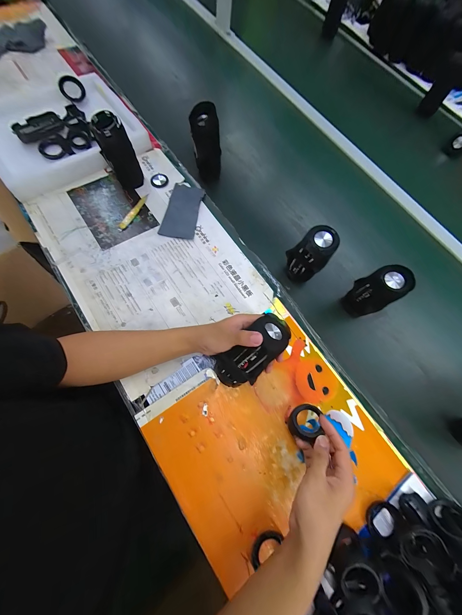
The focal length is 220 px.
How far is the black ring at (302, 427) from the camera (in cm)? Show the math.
Edges: (311, 404), (311, 445)
True size across the view: about 7.4 cm
Apparent size = 445 - 404 = 41 px
Distance = focal length * true size / apparent size = 220 * 7.4 / 41 = 39.7 cm
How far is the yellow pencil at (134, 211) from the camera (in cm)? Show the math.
Edges: (147, 197), (119, 229)
True size across the view: about 10.3 cm
Apparent size = sqrt((147 - 119)^2 + (229 - 197)^2) = 43 px
Distance = focal length * true size / apparent size = 220 * 10.3 / 43 = 52.7 cm
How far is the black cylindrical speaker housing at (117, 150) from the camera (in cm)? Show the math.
Edges: (99, 111), (135, 191)
True size across the view: about 19.8 cm
Apparent size = sqrt((135 - 99)^2 + (191 - 111)^2) = 88 px
Distance = focal length * true size / apparent size = 220 * 19.8 / 88 = 49.5 cm
